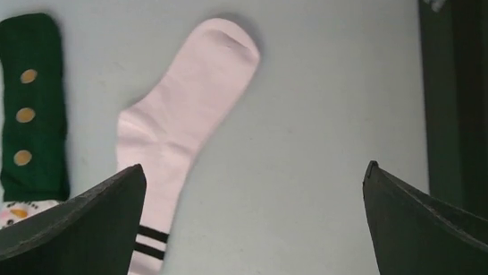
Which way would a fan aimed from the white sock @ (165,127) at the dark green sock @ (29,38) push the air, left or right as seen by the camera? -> Left
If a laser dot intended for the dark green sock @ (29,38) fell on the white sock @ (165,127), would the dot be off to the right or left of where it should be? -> Right
